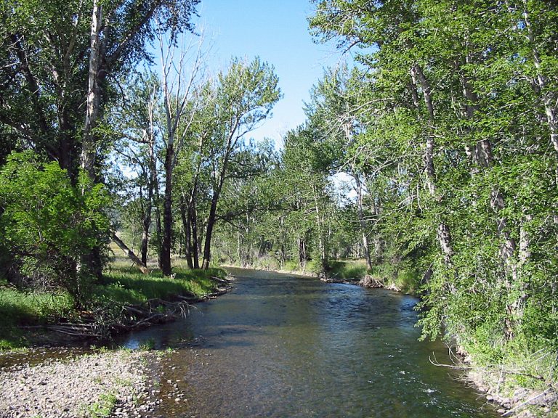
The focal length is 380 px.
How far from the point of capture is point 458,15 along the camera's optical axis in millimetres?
9234

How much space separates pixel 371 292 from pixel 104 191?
21857 millimetres

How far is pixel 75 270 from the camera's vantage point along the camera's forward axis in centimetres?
1318

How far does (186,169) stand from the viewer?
29344mm

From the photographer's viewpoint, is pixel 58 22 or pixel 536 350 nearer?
pixel 536 350

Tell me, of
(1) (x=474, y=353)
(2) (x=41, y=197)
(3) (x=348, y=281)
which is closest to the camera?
(1) (x=474, y=353)

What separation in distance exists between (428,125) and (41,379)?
38.4 feet

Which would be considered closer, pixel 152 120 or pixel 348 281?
pixel 152 120

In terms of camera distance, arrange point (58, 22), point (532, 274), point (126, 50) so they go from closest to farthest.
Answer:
1. point (532, 274)
2. point (58, 22)
3. point (126, 50)

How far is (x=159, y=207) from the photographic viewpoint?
2991 centimetres

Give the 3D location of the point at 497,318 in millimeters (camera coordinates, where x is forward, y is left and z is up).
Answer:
(9633, -5488, -2767)

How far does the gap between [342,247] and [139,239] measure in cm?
3492

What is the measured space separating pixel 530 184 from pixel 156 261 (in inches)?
1757

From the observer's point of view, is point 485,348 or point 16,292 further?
point 16,292

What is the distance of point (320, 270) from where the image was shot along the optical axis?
42.5 m

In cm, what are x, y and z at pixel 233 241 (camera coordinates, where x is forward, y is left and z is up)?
(7131, 845, -602)

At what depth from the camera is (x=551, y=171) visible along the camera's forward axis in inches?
318

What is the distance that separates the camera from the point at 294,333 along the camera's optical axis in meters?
15.9

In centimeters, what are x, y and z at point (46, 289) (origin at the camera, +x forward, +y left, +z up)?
(1298, 789, -272)

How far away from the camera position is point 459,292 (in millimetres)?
10055

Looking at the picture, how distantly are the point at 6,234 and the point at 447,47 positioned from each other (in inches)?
531

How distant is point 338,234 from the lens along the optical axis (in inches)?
1740

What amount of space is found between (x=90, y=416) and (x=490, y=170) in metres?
9.75
